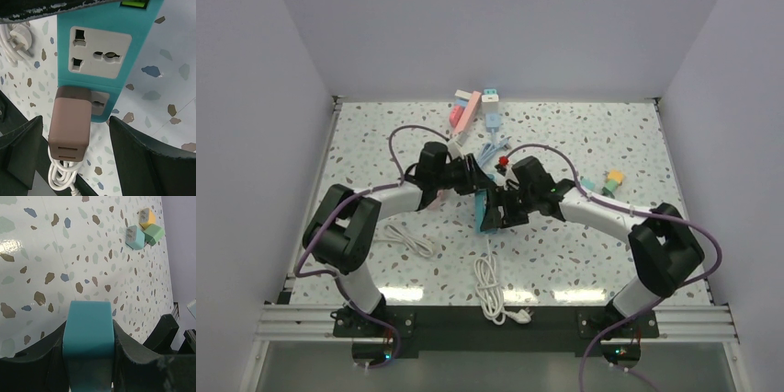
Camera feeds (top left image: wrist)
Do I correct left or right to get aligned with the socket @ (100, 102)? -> Right.
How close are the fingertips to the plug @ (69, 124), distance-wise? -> 5.2 cm.
